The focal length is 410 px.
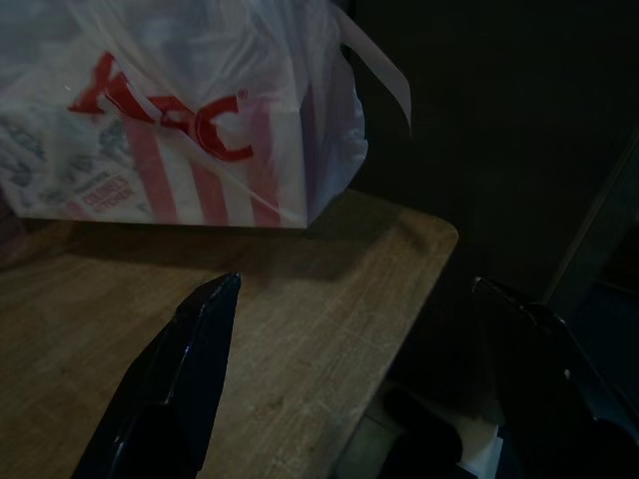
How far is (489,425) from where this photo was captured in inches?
42.03

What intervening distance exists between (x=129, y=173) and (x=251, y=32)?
127 millimetres

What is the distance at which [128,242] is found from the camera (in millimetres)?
337

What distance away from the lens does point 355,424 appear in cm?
21.0

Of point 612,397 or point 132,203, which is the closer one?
point 612,397

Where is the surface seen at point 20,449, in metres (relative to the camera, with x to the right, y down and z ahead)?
(-0.142, 0.099, 0.191)

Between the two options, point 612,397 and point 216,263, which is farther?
point 216,263

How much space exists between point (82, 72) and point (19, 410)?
19.6 centimetres

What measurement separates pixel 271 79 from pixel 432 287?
18.8 cm

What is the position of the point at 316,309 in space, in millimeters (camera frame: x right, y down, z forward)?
(-5, 49, 282)

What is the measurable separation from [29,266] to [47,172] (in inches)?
3.12

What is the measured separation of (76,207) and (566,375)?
12.39 inches

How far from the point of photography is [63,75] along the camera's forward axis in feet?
0.826

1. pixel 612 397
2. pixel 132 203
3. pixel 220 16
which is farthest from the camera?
pixel 132 203

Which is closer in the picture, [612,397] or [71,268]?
[612,397]

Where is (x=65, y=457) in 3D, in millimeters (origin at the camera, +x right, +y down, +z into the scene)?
(-120, 102, 189)

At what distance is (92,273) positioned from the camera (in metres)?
0.304

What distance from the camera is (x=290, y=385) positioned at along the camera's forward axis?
0.749 feet

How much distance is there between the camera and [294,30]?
24.3cm

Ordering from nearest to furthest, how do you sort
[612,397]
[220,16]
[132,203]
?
[612,397], [220,16], [132,203]

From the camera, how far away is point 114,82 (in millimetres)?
247

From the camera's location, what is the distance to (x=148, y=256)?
32.5 cm

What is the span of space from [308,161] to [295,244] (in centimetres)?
9.1
